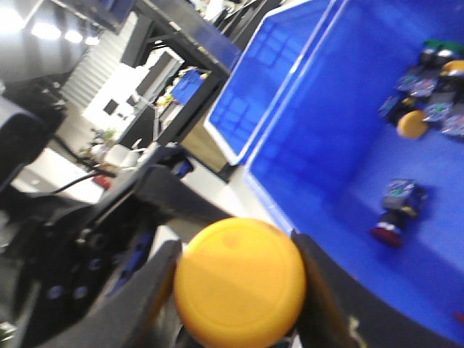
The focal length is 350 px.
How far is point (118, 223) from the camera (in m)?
0.185
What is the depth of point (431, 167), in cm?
43.3
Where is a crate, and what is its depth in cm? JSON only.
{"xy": [319, 130], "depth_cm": 53.7}
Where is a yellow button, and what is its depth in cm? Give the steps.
Pixel: (239, 286)
Endpoints: (173, 282), (306, 282)
Apparent size = 306 - 173 = 133 px
Physical size ≈ 3.5 cm
Distance from the camera = focal length * physical size / apparent size = 350 * 3.5 / 133 = 9.2 cm
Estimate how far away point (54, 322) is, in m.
0.155
